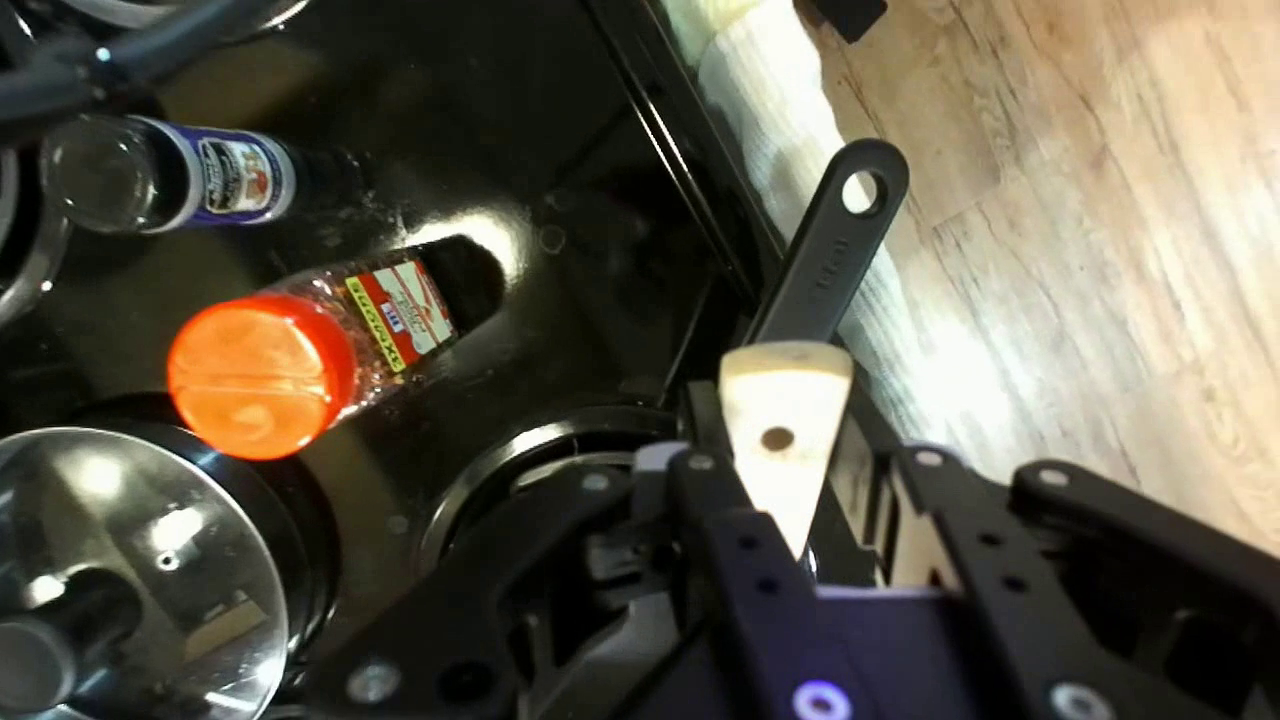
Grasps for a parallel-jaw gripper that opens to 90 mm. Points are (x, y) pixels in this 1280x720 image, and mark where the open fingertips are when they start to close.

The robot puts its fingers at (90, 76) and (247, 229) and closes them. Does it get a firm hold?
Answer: Yes

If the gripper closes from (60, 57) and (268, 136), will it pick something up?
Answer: No

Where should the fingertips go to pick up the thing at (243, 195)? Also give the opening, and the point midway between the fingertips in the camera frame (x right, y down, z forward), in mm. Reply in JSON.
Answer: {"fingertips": [[139, 88], [167, 254]], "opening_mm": 65, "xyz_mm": [-199, -76, 298]}

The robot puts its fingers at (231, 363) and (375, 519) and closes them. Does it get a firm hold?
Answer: No

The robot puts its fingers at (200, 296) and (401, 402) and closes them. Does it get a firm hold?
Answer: Yes

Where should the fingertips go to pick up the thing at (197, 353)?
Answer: [[233, 268], [346, 448]]

